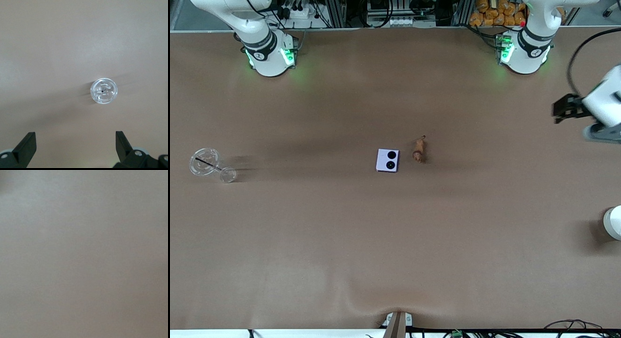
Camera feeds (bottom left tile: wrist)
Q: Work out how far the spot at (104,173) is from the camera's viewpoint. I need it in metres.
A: 0.53 metres
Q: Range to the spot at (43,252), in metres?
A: 0.59 metres
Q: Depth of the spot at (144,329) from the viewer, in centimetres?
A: 59 centimetres
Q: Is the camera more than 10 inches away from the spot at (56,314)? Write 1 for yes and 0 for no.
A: 1
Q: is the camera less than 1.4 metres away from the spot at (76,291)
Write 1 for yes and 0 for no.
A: 1
